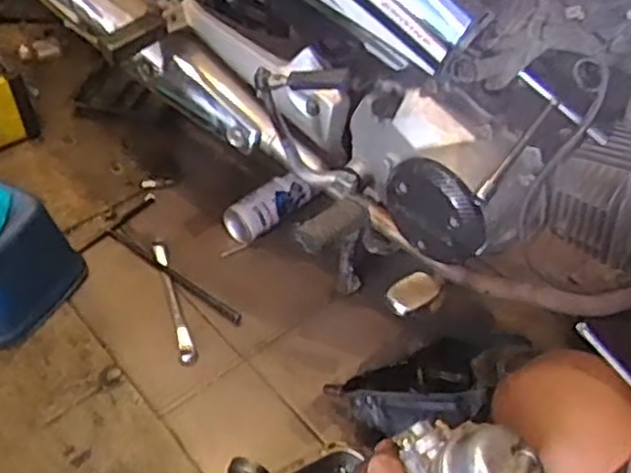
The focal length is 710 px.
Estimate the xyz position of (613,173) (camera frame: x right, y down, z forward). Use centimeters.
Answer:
(29.7, -6.2, 72.7)

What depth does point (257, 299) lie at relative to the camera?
111.9 centimetres

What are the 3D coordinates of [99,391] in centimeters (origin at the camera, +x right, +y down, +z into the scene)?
(-30.6, 22.0, 100.1)

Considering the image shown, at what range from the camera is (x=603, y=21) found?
66.0 cm

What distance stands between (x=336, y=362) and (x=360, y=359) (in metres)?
0.04

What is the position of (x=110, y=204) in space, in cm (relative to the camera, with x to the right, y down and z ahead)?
(-38.0, -6.0, 130.2)

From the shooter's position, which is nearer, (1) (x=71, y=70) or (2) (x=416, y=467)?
(2) (x=416, y=467)

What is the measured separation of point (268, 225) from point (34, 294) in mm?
387

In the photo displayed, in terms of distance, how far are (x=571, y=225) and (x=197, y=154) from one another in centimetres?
80.6

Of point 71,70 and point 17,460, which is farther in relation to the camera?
point 71,70

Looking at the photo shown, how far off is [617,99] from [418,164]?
23.6cm

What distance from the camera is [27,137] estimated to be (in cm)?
144.0

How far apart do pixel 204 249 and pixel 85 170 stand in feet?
1.16

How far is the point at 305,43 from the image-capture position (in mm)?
886

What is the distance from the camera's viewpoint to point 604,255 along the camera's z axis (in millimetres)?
780

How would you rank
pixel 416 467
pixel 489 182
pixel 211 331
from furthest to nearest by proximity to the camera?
pixel 211 331 → pixel 489 182 → pixel 416 467

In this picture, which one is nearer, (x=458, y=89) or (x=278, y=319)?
(x=458, y=89)

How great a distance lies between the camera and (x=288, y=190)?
1.21 metres

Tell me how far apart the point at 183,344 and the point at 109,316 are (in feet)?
0.46

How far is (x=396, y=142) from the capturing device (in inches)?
31.51

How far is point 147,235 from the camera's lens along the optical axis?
4.032ft

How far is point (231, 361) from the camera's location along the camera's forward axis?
103.6 centimetres

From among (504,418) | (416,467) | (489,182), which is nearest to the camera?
(416,467)
